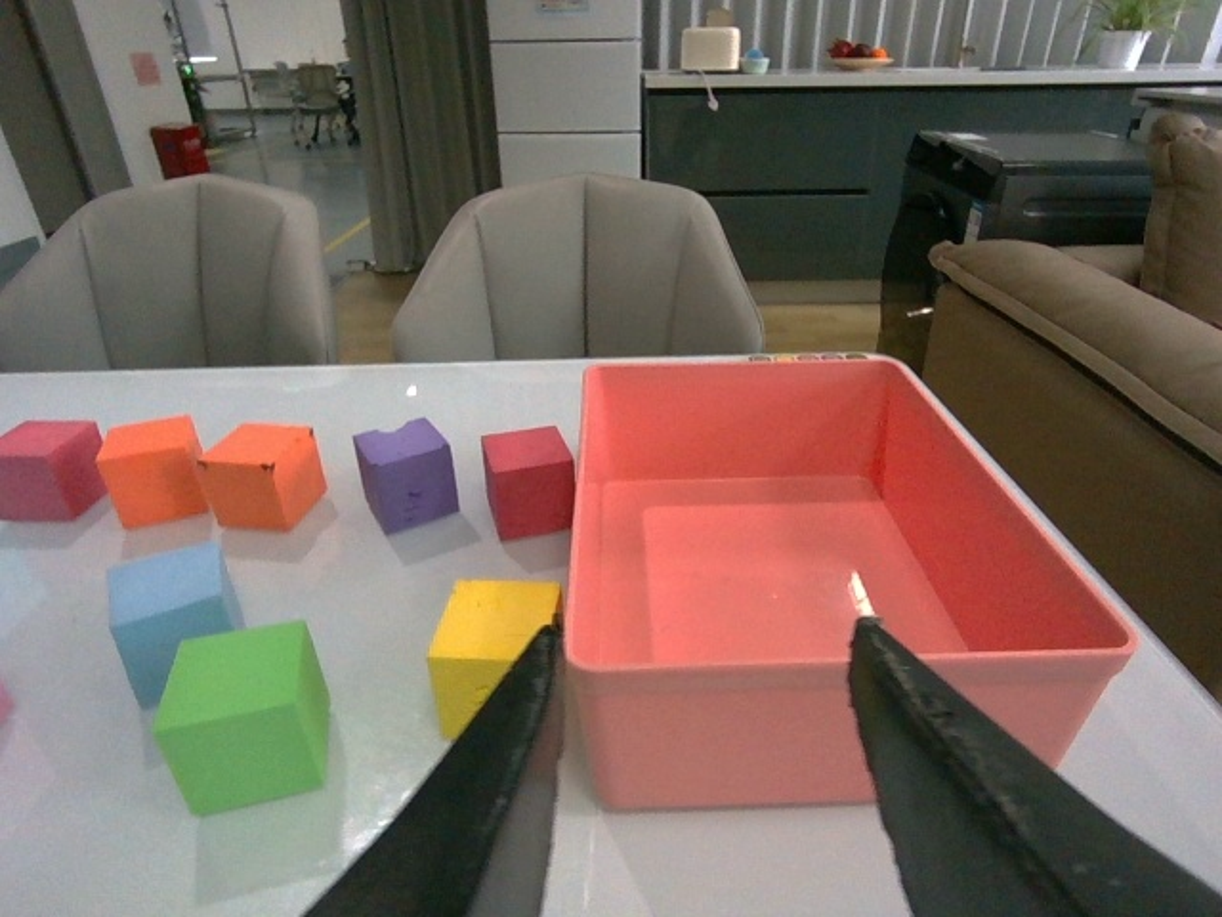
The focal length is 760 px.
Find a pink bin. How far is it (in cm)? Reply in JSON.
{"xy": [760, 497], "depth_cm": 61.5}
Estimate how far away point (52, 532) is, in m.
0.596
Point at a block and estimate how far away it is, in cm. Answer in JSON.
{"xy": [243, 717], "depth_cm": 35.1}
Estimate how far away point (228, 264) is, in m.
1.034
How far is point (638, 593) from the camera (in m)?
0.519
